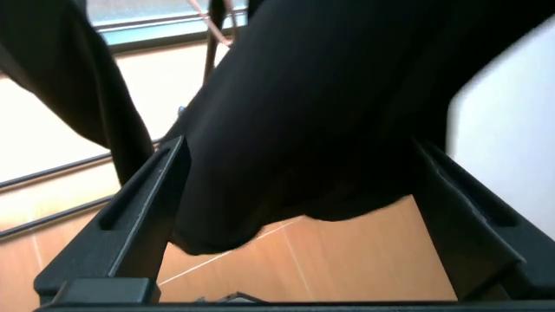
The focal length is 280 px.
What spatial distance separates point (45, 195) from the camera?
100.9cm

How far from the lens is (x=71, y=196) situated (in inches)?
40.90

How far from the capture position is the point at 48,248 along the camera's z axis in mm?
965

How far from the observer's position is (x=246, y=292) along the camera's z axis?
108.3cm

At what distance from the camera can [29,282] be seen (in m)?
0.92
